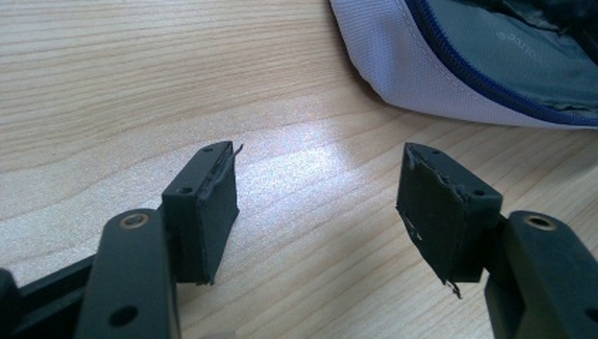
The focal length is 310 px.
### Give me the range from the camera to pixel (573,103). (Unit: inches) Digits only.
7

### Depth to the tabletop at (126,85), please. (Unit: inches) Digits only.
4

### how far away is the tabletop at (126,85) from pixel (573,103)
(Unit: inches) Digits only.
9

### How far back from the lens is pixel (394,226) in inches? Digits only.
5

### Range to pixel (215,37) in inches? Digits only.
5

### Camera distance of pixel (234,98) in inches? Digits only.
5

